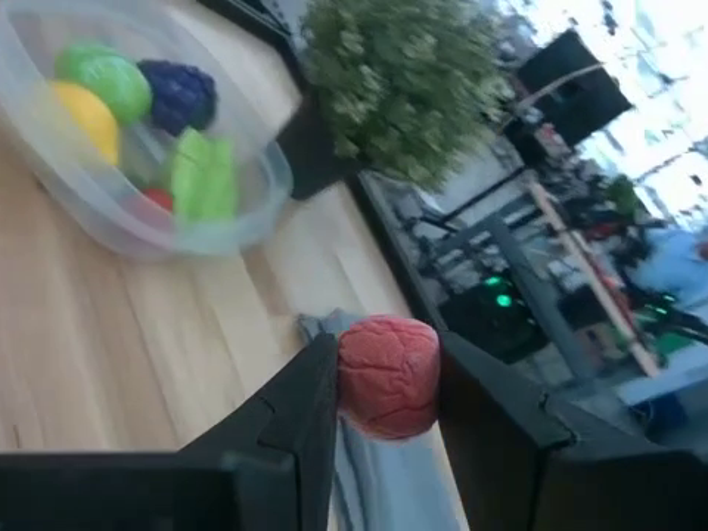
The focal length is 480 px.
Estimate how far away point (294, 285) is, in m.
0.38
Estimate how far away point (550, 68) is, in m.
3.05
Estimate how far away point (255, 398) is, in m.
0.07
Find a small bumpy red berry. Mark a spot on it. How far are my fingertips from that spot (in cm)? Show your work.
Where the fingertips would meet: at (387, 350), depth ≈ 10.9 cm
Small bumpy red berry: at (385, 375), depth ≈ 9.6 cm
Forward = object depth - fingertip depth = 9.6 - 10.9 = -1.3 cm
Right of the fingertips ≈ -0.2 cm
Down from the fingertips ≈ 0.3 cm
Straight-line distance = √(forward² + right² + down²) = √((-1.3)² + (-0.2)² + 0.3²) = 1.3 cm
